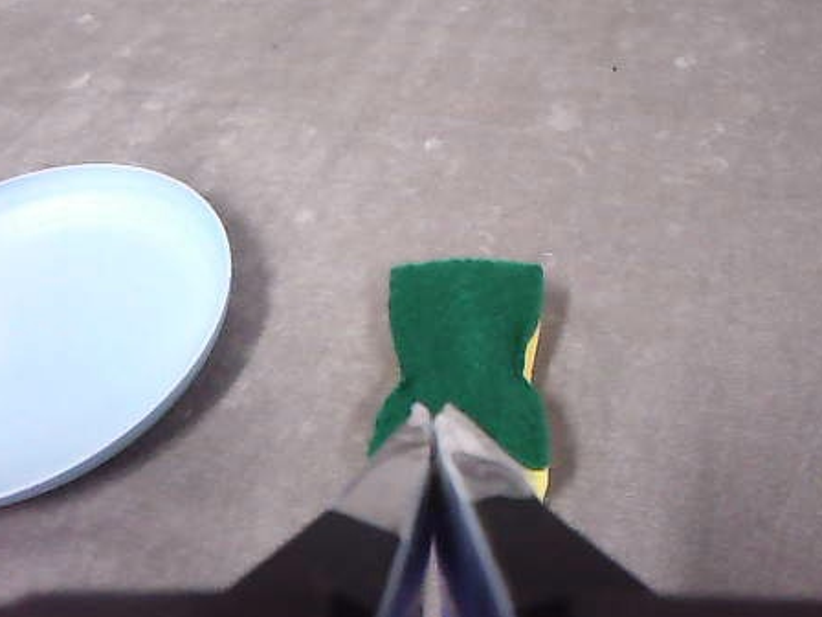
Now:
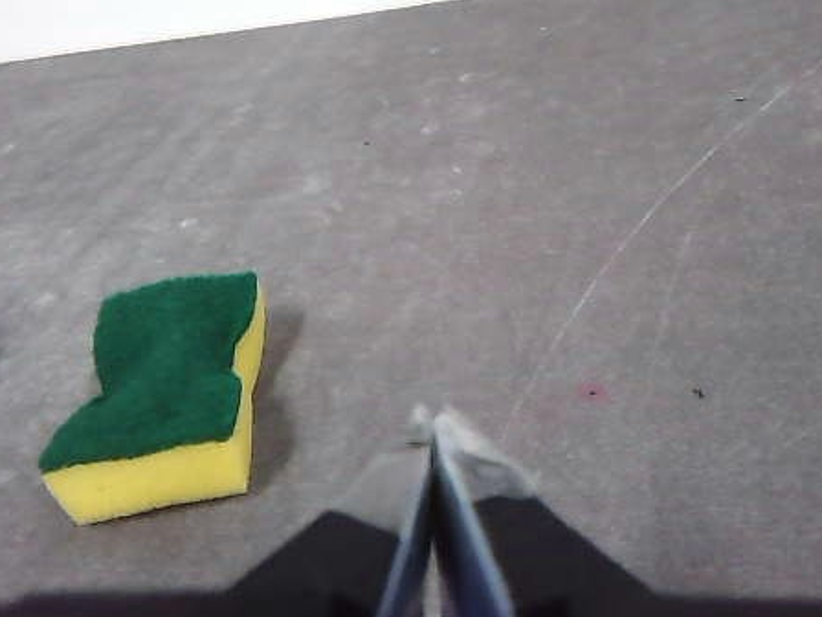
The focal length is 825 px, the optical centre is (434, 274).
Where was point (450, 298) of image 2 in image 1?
[724, 308]
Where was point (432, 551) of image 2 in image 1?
on the gripper
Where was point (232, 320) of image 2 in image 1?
[524, 320]
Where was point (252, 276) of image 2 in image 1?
[538, 268]
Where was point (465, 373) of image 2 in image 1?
[746, 409]
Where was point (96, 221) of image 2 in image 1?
[336, 122]
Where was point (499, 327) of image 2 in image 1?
[780, 358]
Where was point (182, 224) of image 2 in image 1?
[427, 146]
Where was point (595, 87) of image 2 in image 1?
out of view
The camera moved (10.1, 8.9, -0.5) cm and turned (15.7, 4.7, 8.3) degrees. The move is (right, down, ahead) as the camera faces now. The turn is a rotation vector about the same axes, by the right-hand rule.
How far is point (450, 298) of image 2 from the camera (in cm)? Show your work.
Match in image 1: (724, 308)
Lens distortion: small
Without the rotation = (724, 308) rotated by (-15.7, -4.7, -8.3) degrees = (679, 499)
Disparity in x = 679 - 450 = 229 px
Pixels from centre = 679 - 434 = 245 px
Depth = (focal length * move right - pixels from centre * move ahead) / disparity = (825 * 10.1 - 245 * (-0.5)) / 229 = (8332.5 - (-122.5)) / 229 = 8455 / 229 = 36.9 cm
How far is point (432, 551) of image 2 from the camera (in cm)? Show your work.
Match in image 1: it moves with the camera, so can't triangulate
Depth: about 12.5 cm
